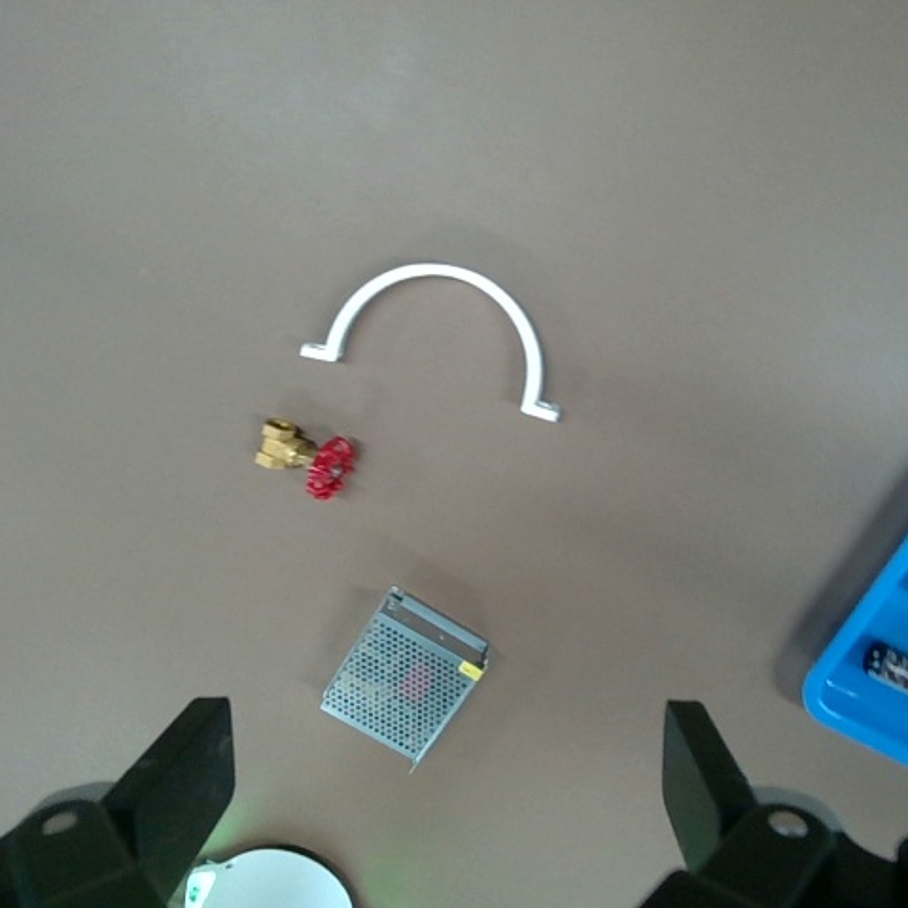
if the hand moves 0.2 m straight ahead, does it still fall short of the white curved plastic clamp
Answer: Yes
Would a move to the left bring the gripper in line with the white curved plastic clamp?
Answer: Yes
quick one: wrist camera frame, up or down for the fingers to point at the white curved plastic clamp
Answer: Up
